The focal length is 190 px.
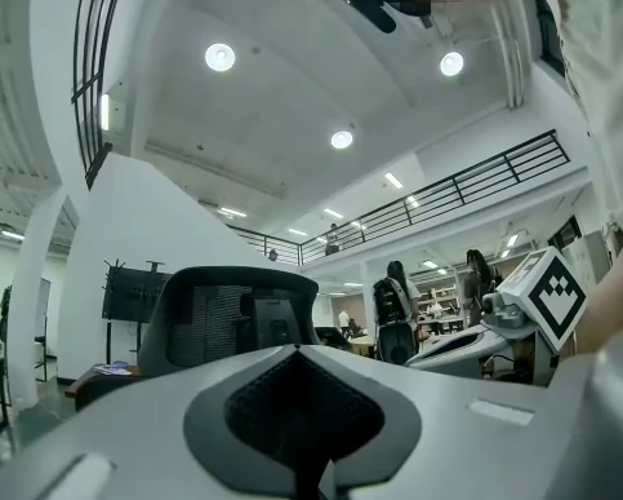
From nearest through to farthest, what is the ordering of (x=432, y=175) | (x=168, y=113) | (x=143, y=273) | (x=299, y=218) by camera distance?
(x=143, y=273) → (x=168, y=113) → (x=432, y=175) → (x=299, y=218)

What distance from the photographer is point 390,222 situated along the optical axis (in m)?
5.253

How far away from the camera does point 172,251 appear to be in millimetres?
2497

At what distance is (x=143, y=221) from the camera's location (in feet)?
7.511

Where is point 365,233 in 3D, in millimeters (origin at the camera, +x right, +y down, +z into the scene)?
(1615, -500, 5697)

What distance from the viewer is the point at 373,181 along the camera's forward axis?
6.740 metres

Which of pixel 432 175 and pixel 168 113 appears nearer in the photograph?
pixel 168 113

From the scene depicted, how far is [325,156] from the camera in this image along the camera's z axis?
5.963 meters

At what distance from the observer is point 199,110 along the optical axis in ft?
13.451

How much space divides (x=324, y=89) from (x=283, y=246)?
16.317 feet

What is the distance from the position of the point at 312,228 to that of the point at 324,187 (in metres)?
2.527

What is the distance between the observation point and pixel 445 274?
6243 mm

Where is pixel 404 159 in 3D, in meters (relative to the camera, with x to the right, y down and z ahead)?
(3.091, -2.971, 5.811)

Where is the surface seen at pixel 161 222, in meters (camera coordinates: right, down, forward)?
(-2.301, -0.427, 2.501)

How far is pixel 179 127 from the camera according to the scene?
14.322 feet

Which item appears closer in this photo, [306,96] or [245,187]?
[306,96]

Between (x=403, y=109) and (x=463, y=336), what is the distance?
249.69 inches

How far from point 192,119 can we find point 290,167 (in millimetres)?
3392

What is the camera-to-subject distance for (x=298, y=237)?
9966mm

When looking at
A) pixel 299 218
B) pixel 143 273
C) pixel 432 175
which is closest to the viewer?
pixel 143 273

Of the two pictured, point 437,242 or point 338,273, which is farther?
point 338,273

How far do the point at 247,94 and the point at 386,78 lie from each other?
351.9 cm

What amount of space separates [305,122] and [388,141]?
264.6 cm
